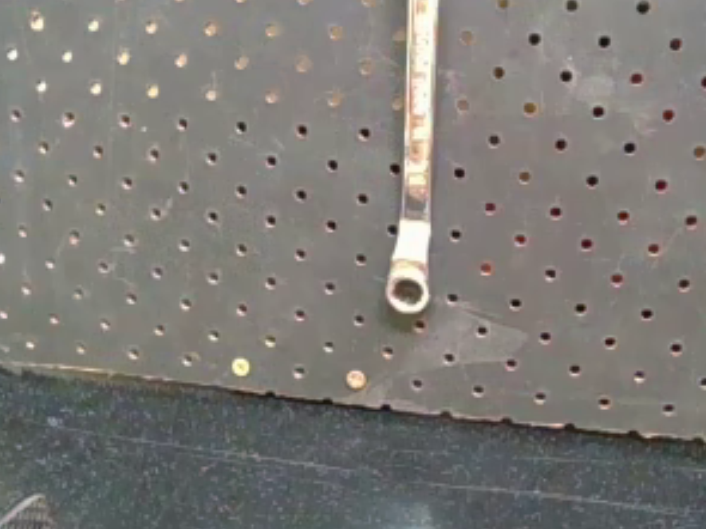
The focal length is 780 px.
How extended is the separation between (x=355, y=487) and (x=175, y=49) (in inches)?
7.50

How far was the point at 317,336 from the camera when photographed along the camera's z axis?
34.2 centimetres

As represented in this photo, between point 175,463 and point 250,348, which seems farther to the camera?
point 250,348

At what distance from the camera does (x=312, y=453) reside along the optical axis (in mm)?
322

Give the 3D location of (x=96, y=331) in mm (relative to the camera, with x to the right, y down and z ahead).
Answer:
(-117, 31, 368)

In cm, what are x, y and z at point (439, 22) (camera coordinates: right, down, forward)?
(3.4, -9.3, 29.4)

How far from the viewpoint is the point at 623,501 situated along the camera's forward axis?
29.0 cm

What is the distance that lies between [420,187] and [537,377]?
0.310 feet

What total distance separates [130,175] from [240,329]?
0.082m

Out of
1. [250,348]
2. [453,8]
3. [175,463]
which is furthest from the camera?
[250,348]

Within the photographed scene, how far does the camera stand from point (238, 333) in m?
0.351

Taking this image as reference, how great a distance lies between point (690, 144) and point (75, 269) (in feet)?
0.882

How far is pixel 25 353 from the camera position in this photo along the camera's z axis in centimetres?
38.1

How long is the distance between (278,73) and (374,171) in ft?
0.180

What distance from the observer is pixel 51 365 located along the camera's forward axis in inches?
14.92

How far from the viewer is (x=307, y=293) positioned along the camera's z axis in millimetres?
338

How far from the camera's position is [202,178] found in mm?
334

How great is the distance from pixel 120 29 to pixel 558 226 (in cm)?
19.6

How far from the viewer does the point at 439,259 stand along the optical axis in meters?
0.320

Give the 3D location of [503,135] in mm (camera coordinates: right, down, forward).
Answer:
(60, -51, 300)

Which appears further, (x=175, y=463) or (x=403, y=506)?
(x=175, y=463)

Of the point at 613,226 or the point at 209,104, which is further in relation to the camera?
the point at 209,104

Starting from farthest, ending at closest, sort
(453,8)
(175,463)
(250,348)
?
(250,348), (175,463), (453,8)
